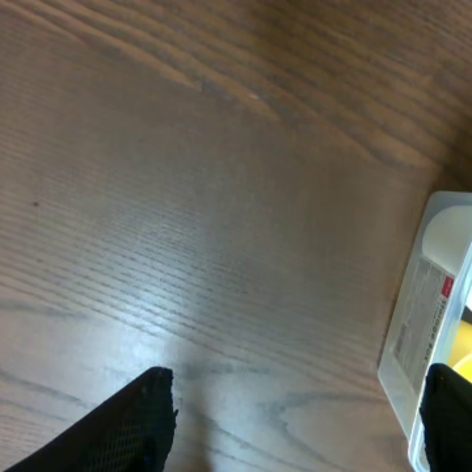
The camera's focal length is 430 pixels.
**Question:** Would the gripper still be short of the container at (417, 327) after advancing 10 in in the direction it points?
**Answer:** no

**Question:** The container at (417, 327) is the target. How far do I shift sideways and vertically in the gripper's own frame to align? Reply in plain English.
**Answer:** It's 3 in to the right and 4 in down.

